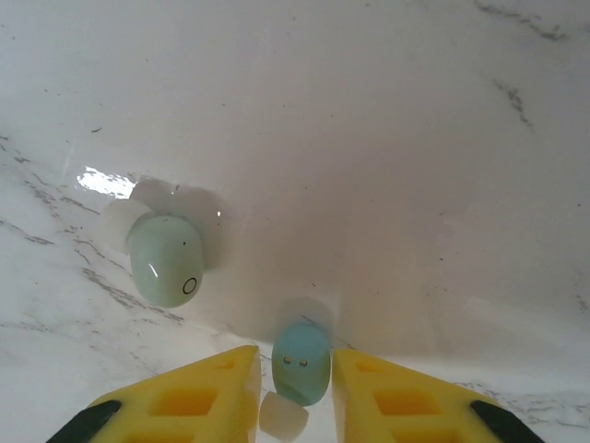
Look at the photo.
Input: Suppose the whitish-green earbud at (164, 258) is pushed on its left side, camera view. Does it slide toward the pale teal-blue earbud at (301, 360)? Return JSON.
Output: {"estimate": "yes"}
Input: Suppose the gripper picks items starting from the bottom of the frame and working up. Which of the pale teal-blue earbud at (301, 360) or the whitish-green earbud at (164, 258) does it pick second? Return JSON.
Output: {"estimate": "the whitish-green earbud"}
Input: From the camera's viewpoint, on which side of the whitish-green earbud at (164, 258) is the pale teal-blue earbud at (301, 360) located: left or right? Return JSON.
Output: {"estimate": "right"}
Input: Looking from the bottom of the picture upward, is the pale teal-blue earbud at (301, 360) seen earlier than the whitish-green earbud at (164, 258)? Return JSON.
Output: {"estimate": "yes"}
